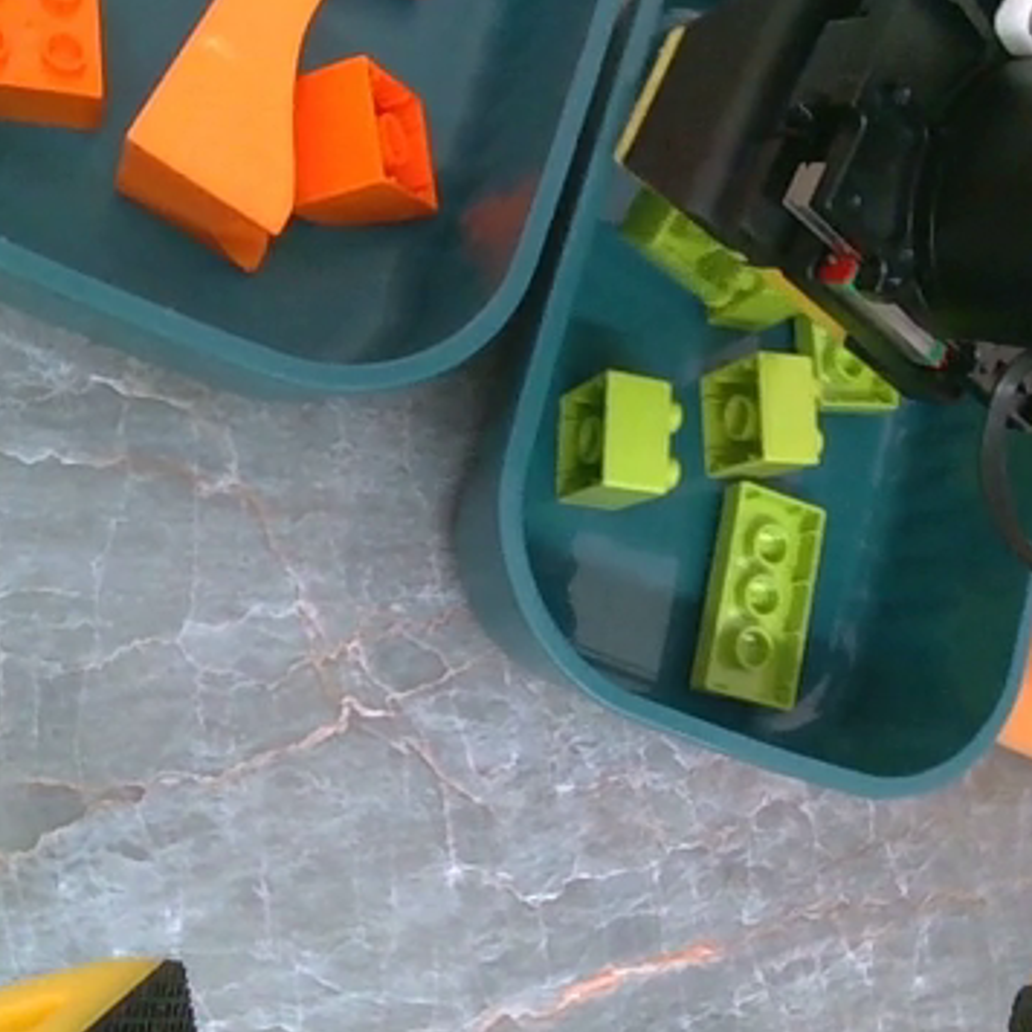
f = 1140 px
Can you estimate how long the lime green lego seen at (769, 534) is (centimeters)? 6.5 cm
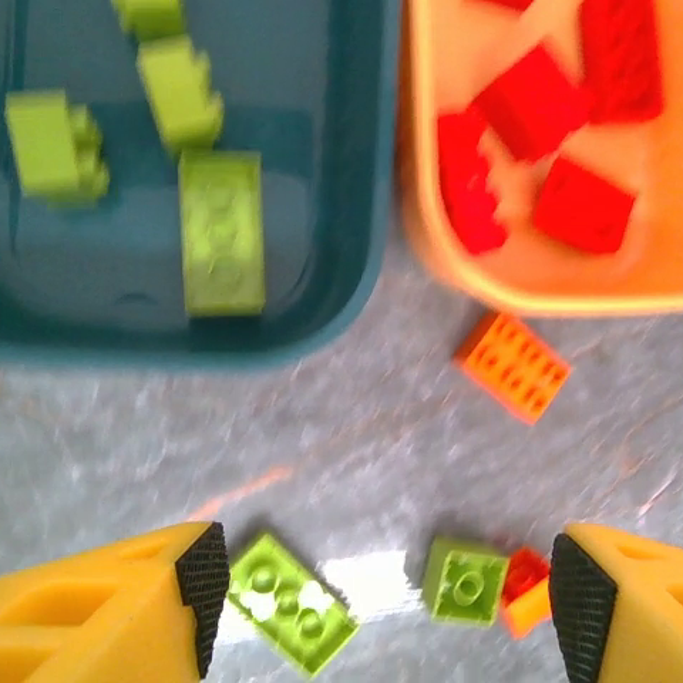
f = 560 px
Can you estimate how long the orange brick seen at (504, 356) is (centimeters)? 5.0 cm
